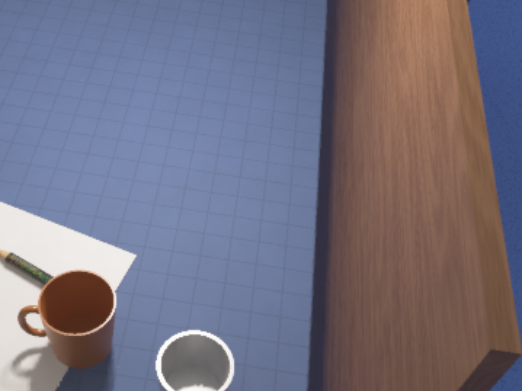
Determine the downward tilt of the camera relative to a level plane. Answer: 49 degrees
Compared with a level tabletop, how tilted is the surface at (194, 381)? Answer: 0 degrees
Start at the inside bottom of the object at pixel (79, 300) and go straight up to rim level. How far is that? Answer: 9 cm
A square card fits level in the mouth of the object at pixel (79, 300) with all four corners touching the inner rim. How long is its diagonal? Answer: 9 cm
